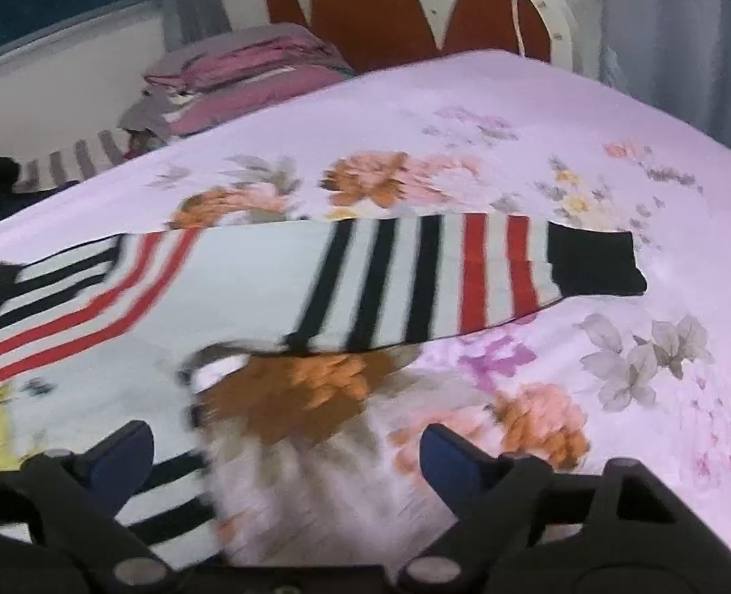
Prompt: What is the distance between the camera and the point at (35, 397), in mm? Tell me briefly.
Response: The range from the camera to the point at (35, 397) is 298 millimetres.

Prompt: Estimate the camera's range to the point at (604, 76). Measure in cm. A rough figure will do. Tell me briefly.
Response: Measured from the camera, the point at (604, 76) is 74 centimetres away.

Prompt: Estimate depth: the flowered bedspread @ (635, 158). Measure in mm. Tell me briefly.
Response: The depth of the flowered bedspread @ (635, 158) is 485 millimetres.

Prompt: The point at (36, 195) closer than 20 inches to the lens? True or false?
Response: False.

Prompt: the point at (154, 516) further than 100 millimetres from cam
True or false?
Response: True.

